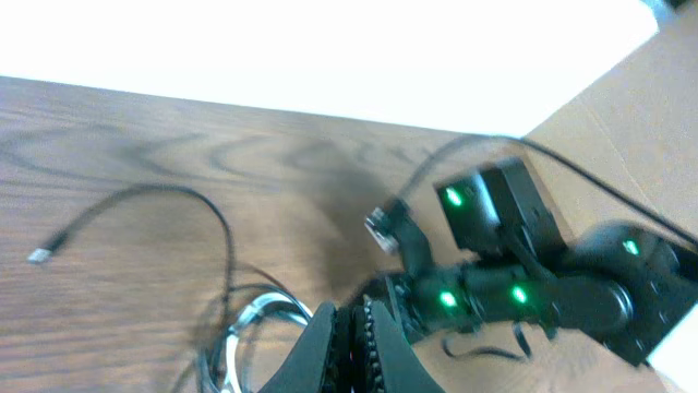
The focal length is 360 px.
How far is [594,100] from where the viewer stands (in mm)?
803

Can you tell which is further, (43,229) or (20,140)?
(20,140)

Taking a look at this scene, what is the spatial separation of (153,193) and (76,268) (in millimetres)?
105

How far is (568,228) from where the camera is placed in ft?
2.756

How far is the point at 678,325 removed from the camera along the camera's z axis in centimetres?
18.7

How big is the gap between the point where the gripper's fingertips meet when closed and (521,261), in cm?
19.6

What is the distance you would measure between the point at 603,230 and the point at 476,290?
0.097m

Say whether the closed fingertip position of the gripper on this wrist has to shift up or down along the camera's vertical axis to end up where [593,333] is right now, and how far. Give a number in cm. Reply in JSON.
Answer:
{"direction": "down", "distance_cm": 5.0}

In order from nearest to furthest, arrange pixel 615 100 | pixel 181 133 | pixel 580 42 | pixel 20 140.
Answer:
pixel 20 140, pixel 181 133, pixel 580 42, pixel 615 100

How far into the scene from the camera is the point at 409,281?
1.047 feet

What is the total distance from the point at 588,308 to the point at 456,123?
640 mm

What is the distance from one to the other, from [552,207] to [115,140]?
0.886 meters

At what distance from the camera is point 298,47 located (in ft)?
1.598

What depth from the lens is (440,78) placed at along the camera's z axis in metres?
0.642

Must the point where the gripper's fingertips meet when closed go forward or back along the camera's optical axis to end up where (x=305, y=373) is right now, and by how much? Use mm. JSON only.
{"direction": "back", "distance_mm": 36}

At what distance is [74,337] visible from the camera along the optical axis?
1.005 feet

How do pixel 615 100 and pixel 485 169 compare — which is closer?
pixel 485 169

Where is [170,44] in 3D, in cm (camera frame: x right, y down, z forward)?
(-21.8, -18.5, 42.4)

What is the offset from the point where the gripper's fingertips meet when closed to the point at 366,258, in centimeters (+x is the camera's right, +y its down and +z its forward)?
(2.3, 5.3, 41.1)

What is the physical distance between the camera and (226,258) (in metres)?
0.407

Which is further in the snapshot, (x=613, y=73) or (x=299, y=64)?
(x=613, y=73)

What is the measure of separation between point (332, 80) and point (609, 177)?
655 mm

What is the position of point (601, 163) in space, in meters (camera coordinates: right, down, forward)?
(0.563, -0.076, 0.790)

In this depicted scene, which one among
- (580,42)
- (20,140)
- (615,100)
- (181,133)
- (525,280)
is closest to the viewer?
(525,280)

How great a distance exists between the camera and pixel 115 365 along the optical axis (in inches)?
12.21

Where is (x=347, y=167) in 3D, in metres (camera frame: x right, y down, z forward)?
(-0.007, -0.048, 0.579)

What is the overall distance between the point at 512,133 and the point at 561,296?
0.797 m
